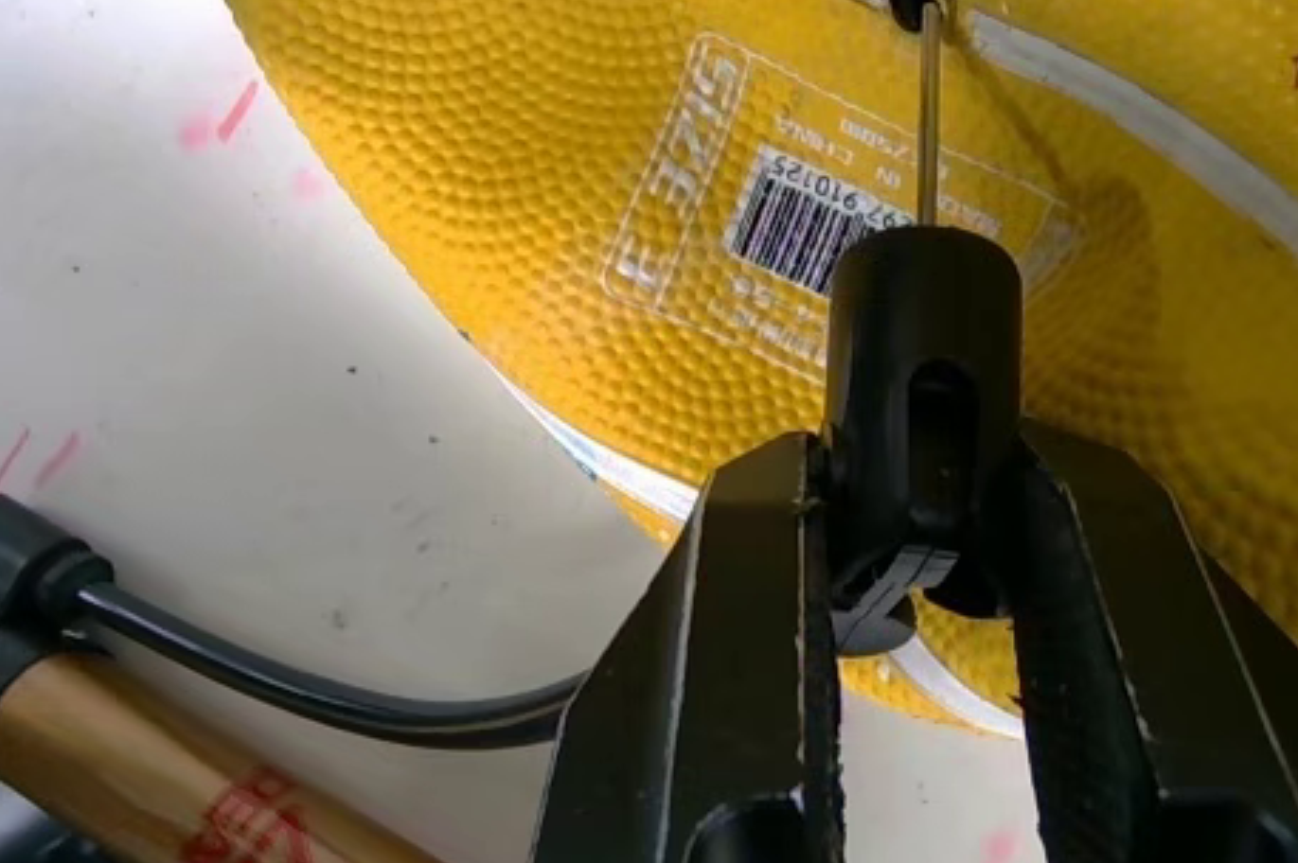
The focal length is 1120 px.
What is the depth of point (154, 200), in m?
0.241
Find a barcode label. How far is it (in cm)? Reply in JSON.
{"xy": [816, 200], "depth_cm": 12.9}
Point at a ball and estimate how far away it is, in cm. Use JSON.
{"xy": [1225, 288], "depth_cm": 9.8}
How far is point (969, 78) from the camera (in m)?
0.117
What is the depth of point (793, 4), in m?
0.123
